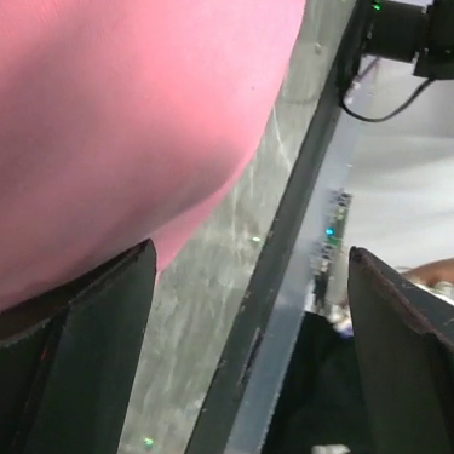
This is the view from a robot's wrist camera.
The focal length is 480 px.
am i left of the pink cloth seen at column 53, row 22 no
